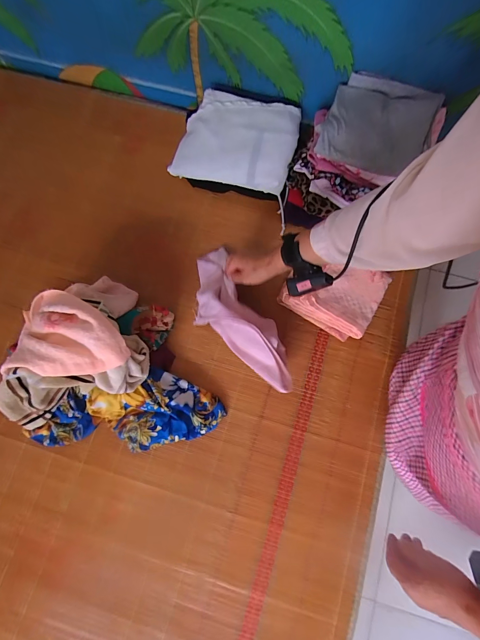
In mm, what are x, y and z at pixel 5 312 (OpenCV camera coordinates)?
(-507, -17, 666)

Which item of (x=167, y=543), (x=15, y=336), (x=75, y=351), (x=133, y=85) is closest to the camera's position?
(x=75, y=351)

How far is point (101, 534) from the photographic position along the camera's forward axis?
0.58 meters

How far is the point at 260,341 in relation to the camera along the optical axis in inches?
22.46

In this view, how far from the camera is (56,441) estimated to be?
60.8 centimetres

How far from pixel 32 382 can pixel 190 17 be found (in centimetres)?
69.3

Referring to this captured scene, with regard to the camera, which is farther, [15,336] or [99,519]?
[15,336]

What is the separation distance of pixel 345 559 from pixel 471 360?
0.51m

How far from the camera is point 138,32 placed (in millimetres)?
611

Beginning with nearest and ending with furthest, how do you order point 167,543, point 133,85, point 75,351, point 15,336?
1. point 75,351
2. point 167,543
3. point 15,336
4. point 133,85

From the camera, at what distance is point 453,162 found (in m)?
0.24

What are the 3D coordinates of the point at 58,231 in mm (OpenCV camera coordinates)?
(-422, -205, 717)

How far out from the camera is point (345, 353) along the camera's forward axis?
645 millimetres

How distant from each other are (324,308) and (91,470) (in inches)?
22.08

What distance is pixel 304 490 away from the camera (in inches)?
23.13

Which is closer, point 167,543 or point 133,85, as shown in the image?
point 167,543

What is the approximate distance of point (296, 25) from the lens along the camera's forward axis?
0.53m

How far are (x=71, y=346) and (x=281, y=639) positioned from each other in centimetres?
62.3

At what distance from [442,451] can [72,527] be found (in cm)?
64.8

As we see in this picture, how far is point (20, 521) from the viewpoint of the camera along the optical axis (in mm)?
593

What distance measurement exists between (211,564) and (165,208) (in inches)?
28.73

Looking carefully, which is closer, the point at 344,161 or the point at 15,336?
the point at 344,161

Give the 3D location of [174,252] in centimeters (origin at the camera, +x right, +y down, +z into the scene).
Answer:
(-14.8, -15.2, 69.1)
